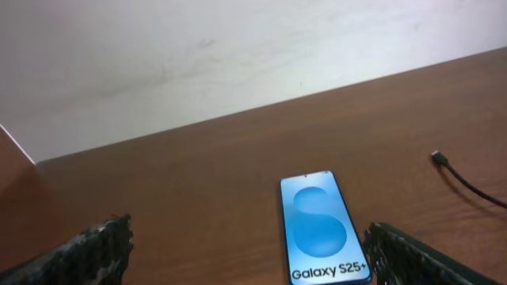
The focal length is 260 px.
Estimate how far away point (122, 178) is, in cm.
49.3
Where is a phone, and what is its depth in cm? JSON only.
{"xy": [326, 257], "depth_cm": 25.0}
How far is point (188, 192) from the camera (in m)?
0.404
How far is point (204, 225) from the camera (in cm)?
33.7
